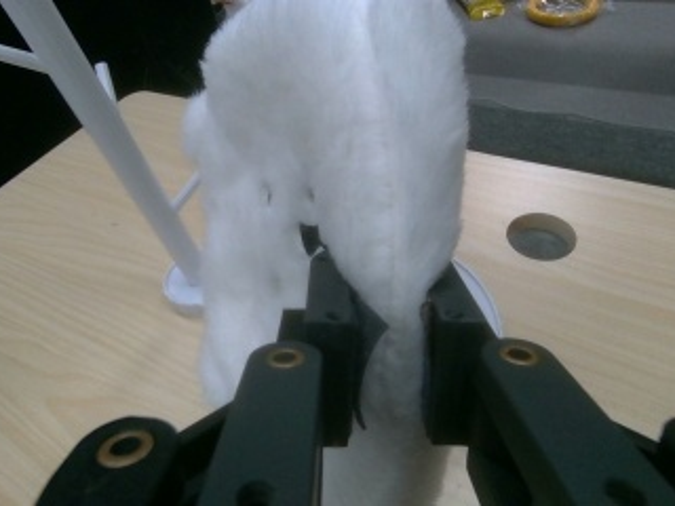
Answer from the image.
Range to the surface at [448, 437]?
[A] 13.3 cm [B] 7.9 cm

[B] 7.9 cm

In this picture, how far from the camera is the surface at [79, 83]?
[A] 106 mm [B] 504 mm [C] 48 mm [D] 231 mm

[D] 231 mm

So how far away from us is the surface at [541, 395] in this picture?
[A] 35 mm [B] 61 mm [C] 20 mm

[B] 61 mm

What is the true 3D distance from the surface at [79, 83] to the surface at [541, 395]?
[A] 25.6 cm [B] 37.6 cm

[A] 25.6 cm

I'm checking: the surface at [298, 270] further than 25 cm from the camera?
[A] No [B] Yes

[A] No

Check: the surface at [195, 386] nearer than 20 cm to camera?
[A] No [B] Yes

[A] No

